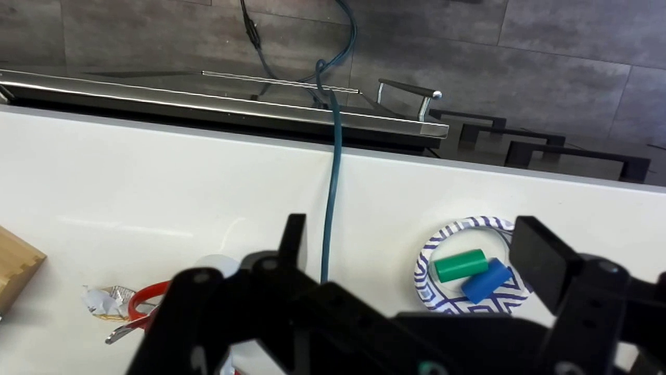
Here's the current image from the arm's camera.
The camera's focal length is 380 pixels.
Locate a patterned bowl and estimate the distance from the camera (inches). (465, 242), 19.0in
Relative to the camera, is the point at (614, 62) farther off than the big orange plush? no big orange plush in this image
Distance of the point at (537, 39) relative to the point at (34, 315)? 54.0in
